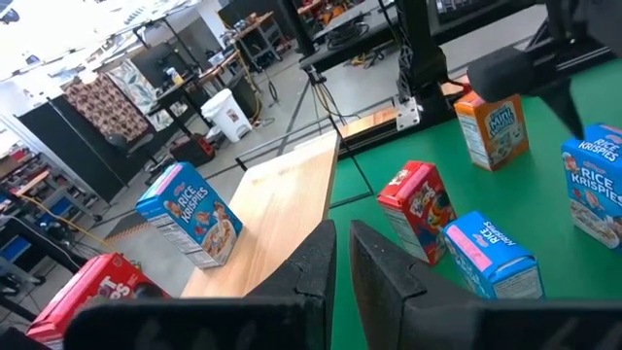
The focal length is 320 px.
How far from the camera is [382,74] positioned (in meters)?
3.493

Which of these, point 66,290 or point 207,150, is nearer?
point 66,290

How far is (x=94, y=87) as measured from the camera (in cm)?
459.6

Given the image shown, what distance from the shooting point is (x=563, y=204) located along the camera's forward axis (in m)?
0.392

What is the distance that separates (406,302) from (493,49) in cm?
325.7

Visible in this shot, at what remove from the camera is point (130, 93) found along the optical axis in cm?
484.3

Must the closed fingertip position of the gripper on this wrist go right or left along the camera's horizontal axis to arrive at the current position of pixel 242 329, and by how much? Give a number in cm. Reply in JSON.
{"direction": "left", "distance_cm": 1.8}

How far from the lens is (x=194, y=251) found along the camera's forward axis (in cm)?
38.8

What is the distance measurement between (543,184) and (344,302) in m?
0.321

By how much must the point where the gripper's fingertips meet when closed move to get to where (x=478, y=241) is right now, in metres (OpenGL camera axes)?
(0.133, -0.036, -0.162)

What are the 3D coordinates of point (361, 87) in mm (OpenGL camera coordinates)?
(530, 1023, -3534)

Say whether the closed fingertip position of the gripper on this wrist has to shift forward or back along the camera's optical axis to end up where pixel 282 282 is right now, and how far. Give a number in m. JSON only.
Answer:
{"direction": "back", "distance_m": 0.046}

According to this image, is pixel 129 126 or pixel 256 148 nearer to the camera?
pixel 256 148

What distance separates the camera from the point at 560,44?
247 mm

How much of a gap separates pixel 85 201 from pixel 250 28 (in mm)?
3679

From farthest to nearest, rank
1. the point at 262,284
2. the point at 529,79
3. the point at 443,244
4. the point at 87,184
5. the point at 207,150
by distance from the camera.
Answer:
the point at 87,184, the point at 207,150, the point at 443,244, the point at 529,79, the point at 262,284

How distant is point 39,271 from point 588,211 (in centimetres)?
490.9

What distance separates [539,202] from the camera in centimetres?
41.0

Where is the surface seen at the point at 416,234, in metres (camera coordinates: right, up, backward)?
(0.126, -0.070, -0.386)

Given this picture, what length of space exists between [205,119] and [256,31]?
2254 mm

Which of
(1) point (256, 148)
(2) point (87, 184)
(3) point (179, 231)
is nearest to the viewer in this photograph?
(3) point (179, 231)

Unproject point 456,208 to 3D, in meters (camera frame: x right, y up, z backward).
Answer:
(0.215, -0.046, -0.473)

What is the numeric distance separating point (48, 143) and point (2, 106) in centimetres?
75.1

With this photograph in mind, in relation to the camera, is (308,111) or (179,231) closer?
(179,231)

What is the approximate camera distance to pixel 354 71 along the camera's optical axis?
13.361 ft

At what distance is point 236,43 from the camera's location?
5256 mm

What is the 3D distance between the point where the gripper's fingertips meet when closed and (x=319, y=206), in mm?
283
